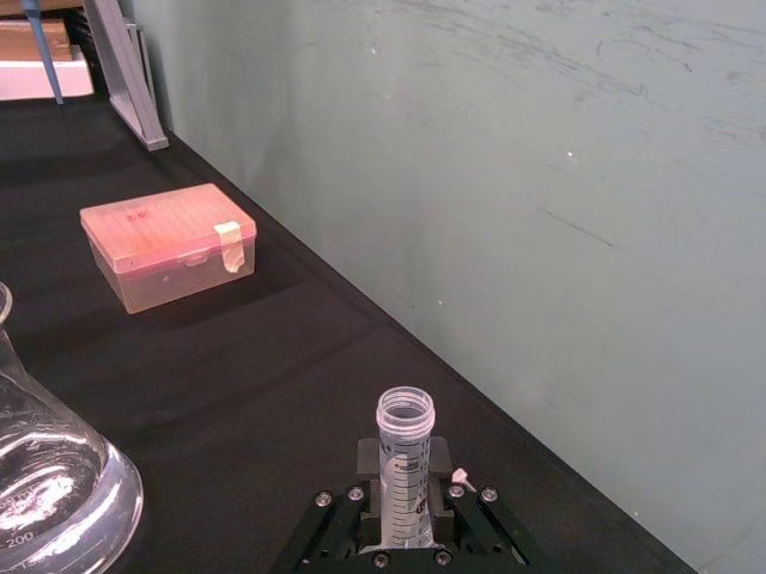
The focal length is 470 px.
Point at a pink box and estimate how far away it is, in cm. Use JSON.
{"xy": [163, 248], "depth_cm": 35.6}
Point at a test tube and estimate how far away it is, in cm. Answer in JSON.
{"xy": [405, 407], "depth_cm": 15.0}
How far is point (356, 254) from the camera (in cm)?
106.4
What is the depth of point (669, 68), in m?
0.506
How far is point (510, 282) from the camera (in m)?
0.767
